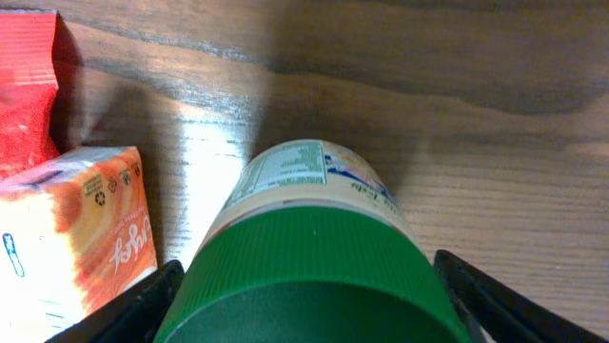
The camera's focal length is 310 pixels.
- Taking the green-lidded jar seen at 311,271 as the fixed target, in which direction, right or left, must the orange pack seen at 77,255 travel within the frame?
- right
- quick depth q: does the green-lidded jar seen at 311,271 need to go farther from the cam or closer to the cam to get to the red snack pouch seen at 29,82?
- farther
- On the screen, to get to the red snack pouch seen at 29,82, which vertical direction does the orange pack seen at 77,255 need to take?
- up
